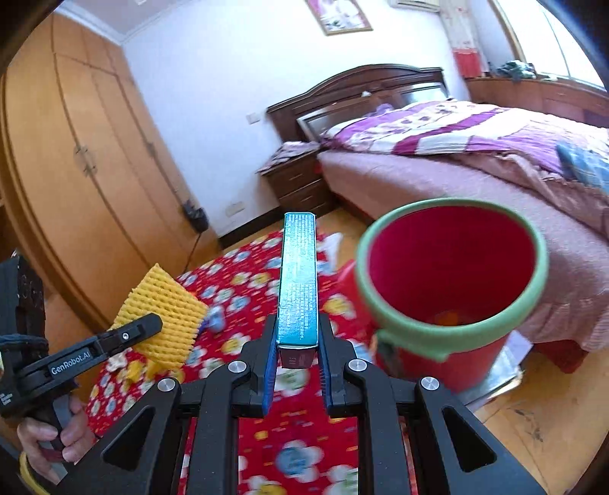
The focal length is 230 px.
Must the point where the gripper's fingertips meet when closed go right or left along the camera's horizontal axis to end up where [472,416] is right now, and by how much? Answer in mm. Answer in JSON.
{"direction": "right", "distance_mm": 52}

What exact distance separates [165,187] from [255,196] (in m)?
0.854

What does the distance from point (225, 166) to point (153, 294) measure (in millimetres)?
1929

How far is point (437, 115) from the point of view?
1296mm

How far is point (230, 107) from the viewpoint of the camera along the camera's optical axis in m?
1.619

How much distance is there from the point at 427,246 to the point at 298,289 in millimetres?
320

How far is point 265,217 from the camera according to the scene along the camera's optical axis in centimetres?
213.0

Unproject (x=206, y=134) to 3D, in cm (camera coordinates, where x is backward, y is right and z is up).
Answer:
(-168.0, -79.6, 106.8)

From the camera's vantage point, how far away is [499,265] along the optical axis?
0.259 m

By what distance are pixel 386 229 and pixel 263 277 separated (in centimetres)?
21.3

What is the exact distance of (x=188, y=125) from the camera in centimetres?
160.0

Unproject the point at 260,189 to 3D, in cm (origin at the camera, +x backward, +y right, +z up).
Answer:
(-200.5, -34.5, 62.8)

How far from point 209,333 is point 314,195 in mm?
1591

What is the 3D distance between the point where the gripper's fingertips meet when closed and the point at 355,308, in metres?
0.154

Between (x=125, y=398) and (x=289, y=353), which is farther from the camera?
(x=125, y=398)

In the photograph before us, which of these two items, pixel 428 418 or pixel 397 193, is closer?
pixel 428 418

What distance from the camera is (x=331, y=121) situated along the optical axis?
1.719 m

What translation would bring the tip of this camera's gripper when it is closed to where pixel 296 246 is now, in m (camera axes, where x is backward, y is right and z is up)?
(-0.001, -0.003, 0.044)

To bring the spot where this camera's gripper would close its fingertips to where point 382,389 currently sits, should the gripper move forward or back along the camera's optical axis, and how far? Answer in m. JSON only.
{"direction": "back", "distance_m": 0.067}

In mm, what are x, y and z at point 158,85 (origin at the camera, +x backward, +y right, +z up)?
(-1339, -1231, 1531)

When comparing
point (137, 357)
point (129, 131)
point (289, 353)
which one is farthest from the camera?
point (129, 131)

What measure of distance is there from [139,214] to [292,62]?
1.774 metres

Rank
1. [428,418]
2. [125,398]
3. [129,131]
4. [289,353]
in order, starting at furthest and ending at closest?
[129,131] > [125,398] > [289,353] > [428,418]

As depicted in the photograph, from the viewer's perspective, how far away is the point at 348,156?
4.319 feet

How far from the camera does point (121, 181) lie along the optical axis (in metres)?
0.854

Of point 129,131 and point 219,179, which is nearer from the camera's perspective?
point 129,131

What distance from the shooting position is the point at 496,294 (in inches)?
11.11
